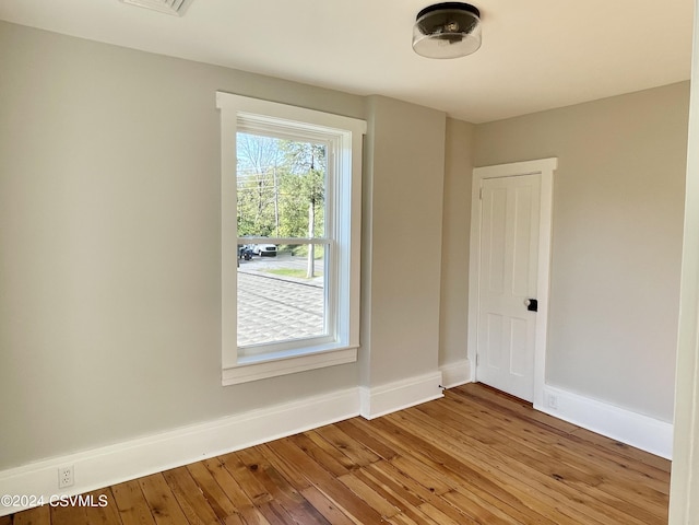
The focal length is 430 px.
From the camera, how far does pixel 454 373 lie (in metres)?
4.15

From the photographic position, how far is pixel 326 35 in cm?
225

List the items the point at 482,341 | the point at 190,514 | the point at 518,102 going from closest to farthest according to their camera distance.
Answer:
the point at 190,514 < the point at 518,102 < the point at 482,341

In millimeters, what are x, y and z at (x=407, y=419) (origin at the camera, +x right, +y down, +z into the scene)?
(464, 1245, 3400)

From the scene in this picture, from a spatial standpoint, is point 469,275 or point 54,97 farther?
point 469,275

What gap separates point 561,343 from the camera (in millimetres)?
3514

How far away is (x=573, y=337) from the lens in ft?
11.3

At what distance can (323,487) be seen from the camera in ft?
8.23

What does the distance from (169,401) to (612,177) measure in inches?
136

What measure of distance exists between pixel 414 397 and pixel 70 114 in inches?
124

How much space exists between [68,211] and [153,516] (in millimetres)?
1674

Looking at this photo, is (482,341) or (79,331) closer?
(79,331)

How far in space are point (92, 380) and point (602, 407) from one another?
350 cm

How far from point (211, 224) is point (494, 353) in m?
2.84

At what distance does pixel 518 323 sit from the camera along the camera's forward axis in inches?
152

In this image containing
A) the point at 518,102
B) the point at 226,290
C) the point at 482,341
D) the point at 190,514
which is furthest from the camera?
the point at 482,341

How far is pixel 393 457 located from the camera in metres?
2.84

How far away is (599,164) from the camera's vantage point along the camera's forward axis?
10.7 feet

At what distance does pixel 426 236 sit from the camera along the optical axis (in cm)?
366

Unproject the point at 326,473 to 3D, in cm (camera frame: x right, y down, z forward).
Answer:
(-15, 130, 265)

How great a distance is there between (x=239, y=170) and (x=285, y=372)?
1.46 metres

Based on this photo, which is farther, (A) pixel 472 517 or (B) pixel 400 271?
(B) pixel 400 271

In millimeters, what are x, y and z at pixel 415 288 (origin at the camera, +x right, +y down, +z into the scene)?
(559, 217, 3621)
